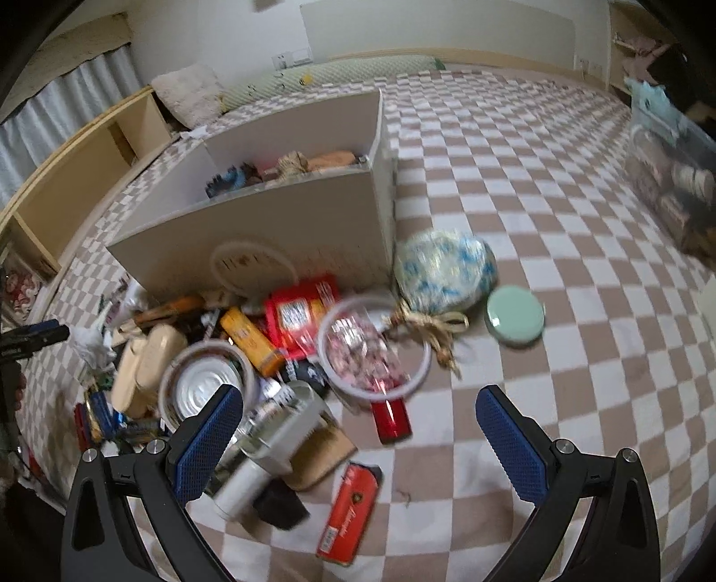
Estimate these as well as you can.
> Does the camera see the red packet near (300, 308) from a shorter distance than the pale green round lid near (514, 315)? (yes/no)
No
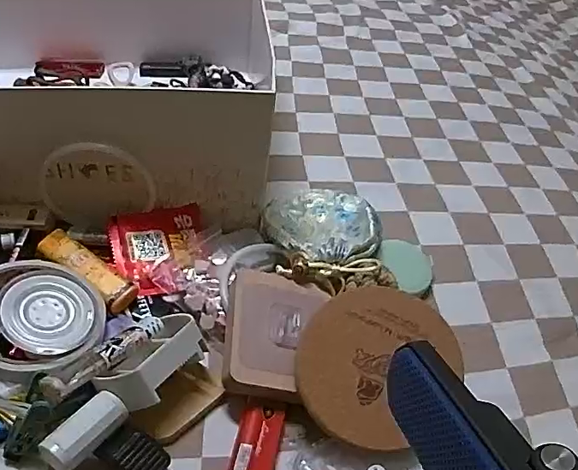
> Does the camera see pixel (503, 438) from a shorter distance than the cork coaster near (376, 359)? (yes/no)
Yes
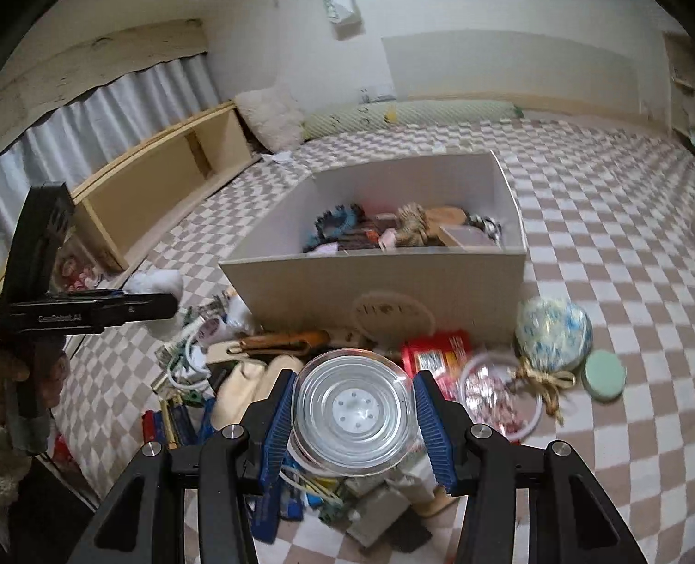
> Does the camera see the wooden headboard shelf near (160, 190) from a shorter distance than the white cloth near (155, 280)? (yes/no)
No
